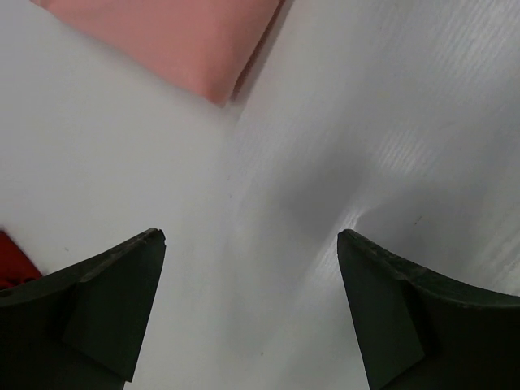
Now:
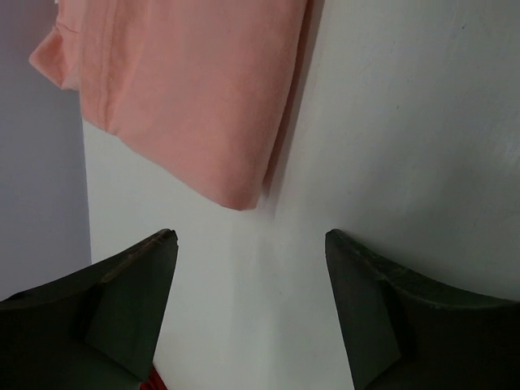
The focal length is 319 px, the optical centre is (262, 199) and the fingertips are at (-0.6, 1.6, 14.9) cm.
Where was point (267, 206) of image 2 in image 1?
[232, 110]
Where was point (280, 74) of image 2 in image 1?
out of view
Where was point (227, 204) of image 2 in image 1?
[204, 96]
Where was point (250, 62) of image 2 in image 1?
out of view
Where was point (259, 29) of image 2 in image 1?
out of view
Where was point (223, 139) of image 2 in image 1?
[213, 24]
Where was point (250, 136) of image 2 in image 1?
[242, 27]
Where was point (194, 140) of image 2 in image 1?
[174, 21]
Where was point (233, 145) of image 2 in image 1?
[222, 34]
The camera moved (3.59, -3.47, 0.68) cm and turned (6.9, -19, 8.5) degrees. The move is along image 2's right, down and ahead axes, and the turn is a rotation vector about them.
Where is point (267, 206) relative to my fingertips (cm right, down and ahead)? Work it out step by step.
In image 1: (232, 110)
Lens distortion: small
With the camera's turn undone = (232, 110) rotated by (-6.9, 19, -8.5) degrees = (328, 147)
Disparity in x = 328 - 267 = 61 px
Pixels from centre = 328 - 262 = 66 px
Depth = (focal length × move right - pixels from centre × move ahead) / disparity = (319 × 3.59 - 66 × 0.68) / 61 = (1145.21 - 44.88) / 61 = 1100.33 / 61 = 18.0 cm
Right of the camera = (x - centre x) × depth / focal length = (267 - 262) × 18.0 / 319 = 0.3 cm
Down from the camera = (y - centre y) × depth / focal length = (206 - 199) × 18.0 / 319 = 0.4 cm
From the fingertips = (right, down, depth) - fingertips = (0.3, 0.4, 18.0) - (-0.6, 1.6, 14.9) = (0.9, -1.2, 3.1) cm
Would the fingertips close on that exact spot? no
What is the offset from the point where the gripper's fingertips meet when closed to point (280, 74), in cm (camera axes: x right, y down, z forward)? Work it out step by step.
In image 1: out of view, so can't triangulate
Estimated depth ≈ 13.9 cm
Right of the camera = (x - centre x) × depth / focal length = (280 - 262) × 13.9 / 319 = 0.8 cm
Down from the camera = (y - centre y) × depth / focal length = (74 - 199) × 13.9 / 319 = -5.4 cm
From the fingertips = (right, down, depth) - fingertips = (0.8, -5.4, 13.9) - (-0.6, 1.6, 14.9) = (1.4, -7.0, -1.0) cm
Would the fingertips close on that exact spot? no
